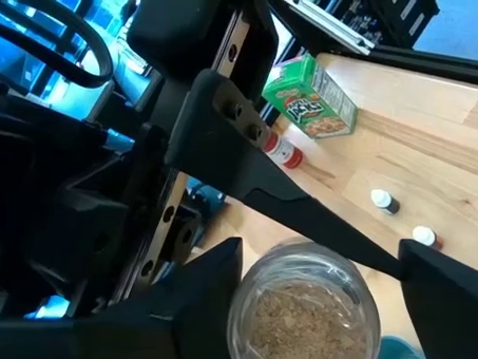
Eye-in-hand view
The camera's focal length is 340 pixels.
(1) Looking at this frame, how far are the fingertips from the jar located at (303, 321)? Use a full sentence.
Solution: From the fingertips, the distance to the jar located at (303, 321) comes to 0.023 metres.
